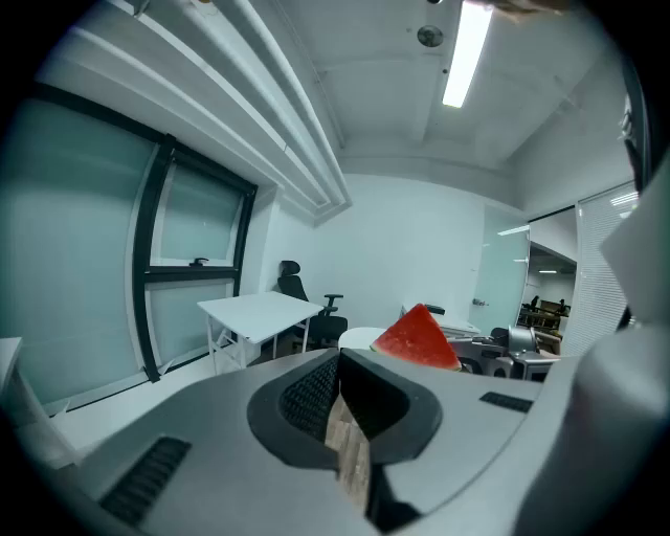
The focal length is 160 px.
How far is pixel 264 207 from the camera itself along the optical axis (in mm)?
1360

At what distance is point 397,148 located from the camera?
2012 mm

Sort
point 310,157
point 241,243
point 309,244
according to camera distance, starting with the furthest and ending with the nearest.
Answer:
point 309,244 > point 241,243 > point 310,157

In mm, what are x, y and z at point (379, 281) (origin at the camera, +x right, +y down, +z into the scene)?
(574, 163, 2061)

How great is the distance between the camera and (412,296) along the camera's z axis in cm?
194.9

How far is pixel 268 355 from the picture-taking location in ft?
5.08

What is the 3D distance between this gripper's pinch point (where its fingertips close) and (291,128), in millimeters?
1290

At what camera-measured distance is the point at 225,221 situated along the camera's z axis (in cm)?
123.6

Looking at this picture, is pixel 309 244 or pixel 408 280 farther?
pixel 309 244

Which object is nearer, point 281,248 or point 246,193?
point 246,193

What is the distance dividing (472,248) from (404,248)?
968 millimetres

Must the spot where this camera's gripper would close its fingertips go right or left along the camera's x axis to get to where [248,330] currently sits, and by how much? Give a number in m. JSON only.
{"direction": "left", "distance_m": 0.457}

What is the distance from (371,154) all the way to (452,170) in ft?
4.13

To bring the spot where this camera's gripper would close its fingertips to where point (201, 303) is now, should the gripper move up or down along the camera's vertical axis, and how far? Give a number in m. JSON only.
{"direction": "down", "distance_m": 0.175}

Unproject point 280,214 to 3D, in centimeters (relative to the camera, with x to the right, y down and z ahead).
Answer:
(-58.0, -56.6, 152.8)

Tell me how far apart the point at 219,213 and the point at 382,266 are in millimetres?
1919

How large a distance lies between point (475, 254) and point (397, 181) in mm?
1490

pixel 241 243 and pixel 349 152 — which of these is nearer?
pixel 241 243

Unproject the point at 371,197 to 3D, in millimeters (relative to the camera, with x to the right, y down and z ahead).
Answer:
(489, -1013, 2092)

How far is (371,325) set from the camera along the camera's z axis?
6.839 feet

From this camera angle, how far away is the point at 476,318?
1.70 metres

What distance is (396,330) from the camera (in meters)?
0.15

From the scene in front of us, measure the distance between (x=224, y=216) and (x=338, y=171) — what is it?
112.8cm

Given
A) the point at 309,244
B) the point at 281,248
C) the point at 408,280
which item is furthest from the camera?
the point at 309,244

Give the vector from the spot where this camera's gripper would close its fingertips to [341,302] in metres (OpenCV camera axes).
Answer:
(0.067, 0.412, 2.075)

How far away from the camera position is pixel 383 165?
6.750 feet

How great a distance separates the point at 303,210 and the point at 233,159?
109.1 cm
